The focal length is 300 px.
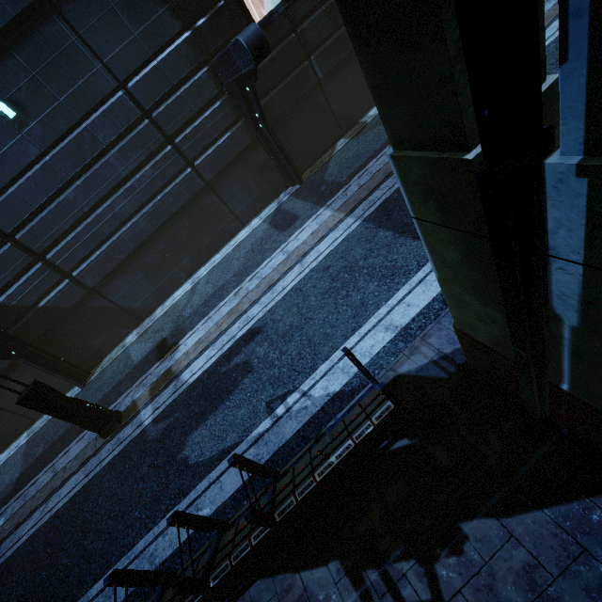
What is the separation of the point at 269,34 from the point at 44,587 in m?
16.7

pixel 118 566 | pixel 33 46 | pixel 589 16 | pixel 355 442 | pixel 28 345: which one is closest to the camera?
pixel 589 16

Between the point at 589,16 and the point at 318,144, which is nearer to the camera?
the point at 589,16

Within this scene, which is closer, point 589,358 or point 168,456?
point 589,358

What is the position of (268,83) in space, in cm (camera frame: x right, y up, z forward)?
(-119, 800, 1106)

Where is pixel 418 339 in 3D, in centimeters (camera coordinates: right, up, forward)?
(208, -68, 536)

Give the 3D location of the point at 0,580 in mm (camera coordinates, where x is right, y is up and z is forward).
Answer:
(-7574, -7053, 7586)

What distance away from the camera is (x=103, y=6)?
8625 millimetres

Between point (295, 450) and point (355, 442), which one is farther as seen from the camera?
point (295, 450)

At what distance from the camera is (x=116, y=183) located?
10312 mm

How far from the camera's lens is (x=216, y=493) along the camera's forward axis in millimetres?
5688

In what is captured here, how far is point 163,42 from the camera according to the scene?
950cm

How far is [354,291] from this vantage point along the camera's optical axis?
6980 millimetres

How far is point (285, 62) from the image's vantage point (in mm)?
11023

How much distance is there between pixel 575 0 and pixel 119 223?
12.5 meters

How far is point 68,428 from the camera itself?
1063cm

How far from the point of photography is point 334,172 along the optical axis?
1149cm

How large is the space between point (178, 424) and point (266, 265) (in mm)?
5274

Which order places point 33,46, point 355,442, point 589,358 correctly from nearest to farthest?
point 589,358 < point 355,442 < point 33,46

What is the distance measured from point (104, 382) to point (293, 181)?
10.9 metres

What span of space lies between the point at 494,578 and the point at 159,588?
4.81 m

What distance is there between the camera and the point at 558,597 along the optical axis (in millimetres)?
2896

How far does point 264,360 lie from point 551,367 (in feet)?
17.9
